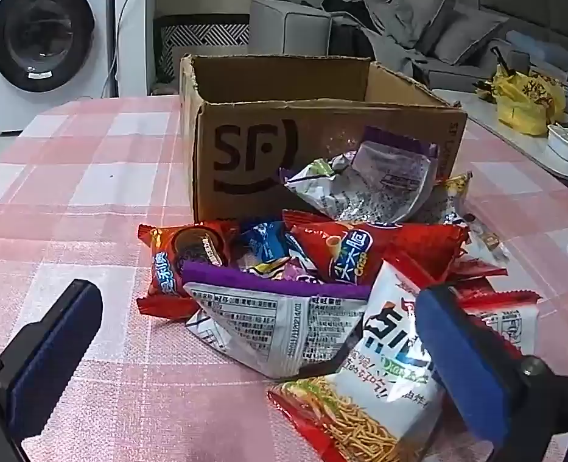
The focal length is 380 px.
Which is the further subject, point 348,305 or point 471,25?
point 471,25

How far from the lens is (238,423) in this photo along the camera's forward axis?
0.234 m

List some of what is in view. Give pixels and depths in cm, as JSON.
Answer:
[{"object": "open brown cardboard box", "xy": [261, 134], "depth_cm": 30.9}, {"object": "white-and-red noodle-snack bag", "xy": [378, 403], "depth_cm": 20.2}, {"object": "pink-and-white checked tablecloth", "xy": [73, 183], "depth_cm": 43.7}]

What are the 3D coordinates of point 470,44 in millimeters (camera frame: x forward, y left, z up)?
(2289, -1427, 1323)

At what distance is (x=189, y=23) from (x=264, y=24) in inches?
31.40

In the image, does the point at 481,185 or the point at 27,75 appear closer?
the point at 481,185

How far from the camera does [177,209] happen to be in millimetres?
422

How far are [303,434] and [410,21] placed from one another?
2681 millimetres

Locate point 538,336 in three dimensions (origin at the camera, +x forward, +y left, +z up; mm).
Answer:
(302, -254, -114)

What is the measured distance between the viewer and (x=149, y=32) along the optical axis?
2.015m

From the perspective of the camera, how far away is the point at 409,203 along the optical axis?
27.7 cm

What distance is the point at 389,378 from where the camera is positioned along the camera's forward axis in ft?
0.676

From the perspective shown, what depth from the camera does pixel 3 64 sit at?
1.619 m

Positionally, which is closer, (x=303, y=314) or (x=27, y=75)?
(x=303, y=314)

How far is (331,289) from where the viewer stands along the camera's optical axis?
249 millimetres

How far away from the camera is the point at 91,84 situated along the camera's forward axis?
6.257ft

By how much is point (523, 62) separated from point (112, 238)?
2994 millimetres

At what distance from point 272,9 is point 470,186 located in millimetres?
1950
